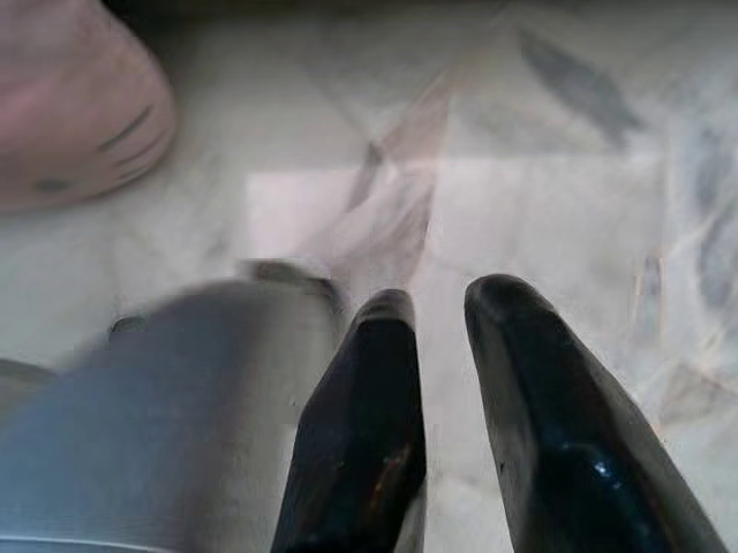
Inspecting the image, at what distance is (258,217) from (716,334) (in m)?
0.703

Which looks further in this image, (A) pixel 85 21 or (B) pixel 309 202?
(B) pixel 309 202

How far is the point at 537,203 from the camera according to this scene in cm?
66.7

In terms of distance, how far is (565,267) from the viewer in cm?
67.3

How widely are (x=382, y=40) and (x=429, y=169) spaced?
0.206m

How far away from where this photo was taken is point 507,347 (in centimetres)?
7.0

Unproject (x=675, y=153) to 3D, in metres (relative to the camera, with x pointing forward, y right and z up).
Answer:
(0.693, 0.459, 0.170)

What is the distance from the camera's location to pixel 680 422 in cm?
69.5

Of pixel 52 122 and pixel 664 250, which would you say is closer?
pixel 52 122

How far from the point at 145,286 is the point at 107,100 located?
0.281m

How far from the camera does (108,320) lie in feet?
2.059

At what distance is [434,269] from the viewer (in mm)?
658

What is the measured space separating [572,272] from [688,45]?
0.444 m

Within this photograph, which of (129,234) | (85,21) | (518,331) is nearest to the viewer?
(518,331)

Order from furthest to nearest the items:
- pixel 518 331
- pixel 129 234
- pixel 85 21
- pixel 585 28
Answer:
pixel 585 28, pixel 129 234, pixel 85 21, pixel 518 331

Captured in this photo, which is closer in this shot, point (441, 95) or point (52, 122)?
point (52, 122)

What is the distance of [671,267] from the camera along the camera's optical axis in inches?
27.10

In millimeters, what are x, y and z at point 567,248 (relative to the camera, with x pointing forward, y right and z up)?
(673, 288, 28)

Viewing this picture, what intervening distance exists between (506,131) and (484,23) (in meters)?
0.176

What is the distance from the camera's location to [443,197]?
65.3cm

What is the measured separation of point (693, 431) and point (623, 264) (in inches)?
11.08

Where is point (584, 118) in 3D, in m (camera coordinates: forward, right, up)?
(0.680, 0.316, 0.220)

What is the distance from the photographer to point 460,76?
66.5cm
